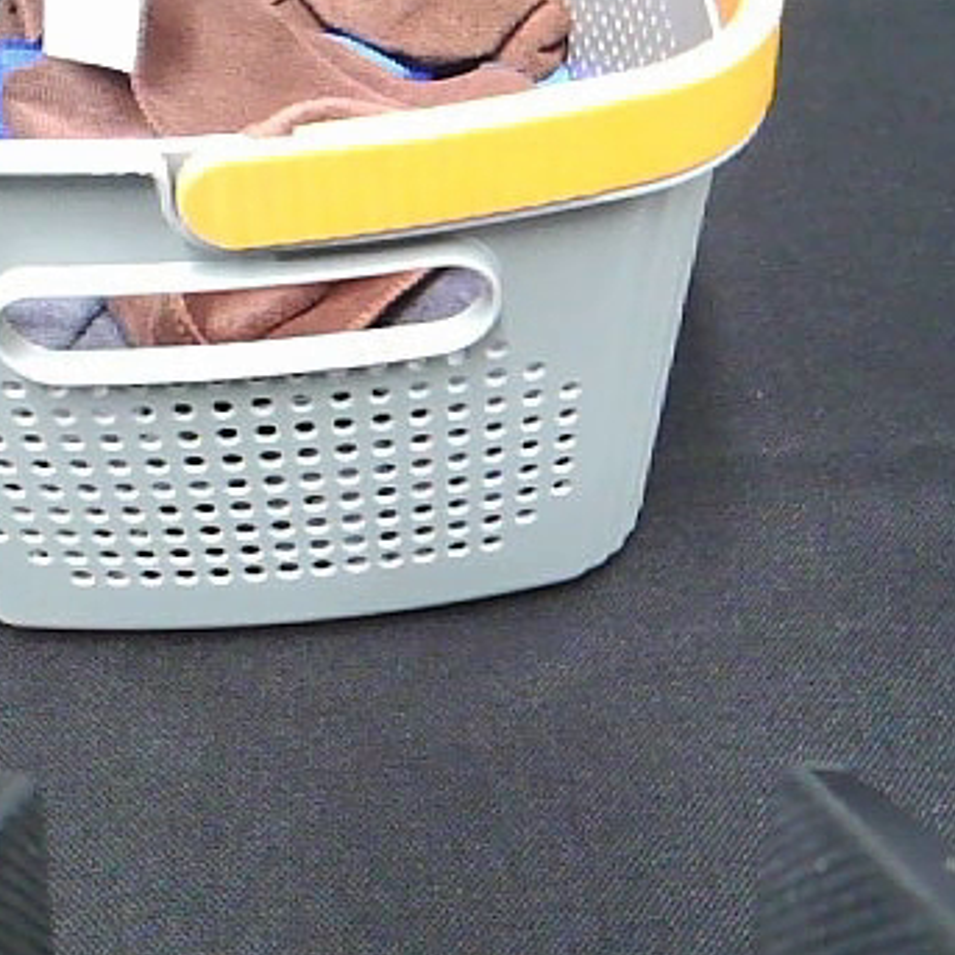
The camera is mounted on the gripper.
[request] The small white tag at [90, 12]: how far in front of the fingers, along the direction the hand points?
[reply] Roughly 375 millimetres
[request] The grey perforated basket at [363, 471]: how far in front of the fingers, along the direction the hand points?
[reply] Roughly 257 millimetres
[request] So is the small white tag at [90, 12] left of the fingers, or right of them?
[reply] Left
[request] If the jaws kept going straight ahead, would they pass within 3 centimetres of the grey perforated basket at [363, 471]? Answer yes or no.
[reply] No
